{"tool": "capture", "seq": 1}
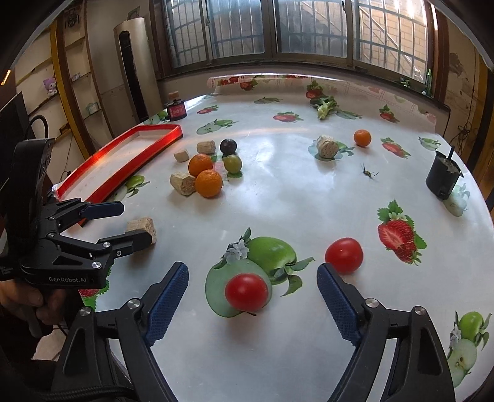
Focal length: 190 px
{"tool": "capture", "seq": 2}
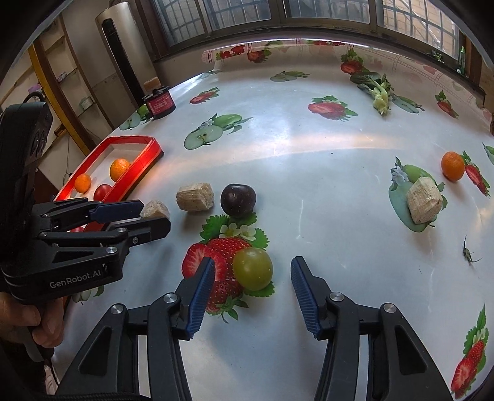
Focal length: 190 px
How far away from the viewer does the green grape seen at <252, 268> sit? approx. 11.1 cm
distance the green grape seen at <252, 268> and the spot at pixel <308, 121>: approx. 19.9 cm
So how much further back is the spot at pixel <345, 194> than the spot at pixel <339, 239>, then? approx. 2.0 cm
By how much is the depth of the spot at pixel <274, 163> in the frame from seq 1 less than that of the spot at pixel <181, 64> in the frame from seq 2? 102.3 cm
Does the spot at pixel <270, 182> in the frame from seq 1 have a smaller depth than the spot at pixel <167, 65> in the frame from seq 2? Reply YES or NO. YES
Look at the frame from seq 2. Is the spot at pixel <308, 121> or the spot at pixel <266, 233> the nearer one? the spot at pixel <266, 233>
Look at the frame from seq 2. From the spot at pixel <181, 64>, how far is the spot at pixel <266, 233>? approx. 195.3 cm
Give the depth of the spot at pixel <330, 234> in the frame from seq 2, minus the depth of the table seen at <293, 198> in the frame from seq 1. -9.2 cm
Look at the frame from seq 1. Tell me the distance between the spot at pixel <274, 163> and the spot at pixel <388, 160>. approx. 21.9 cm
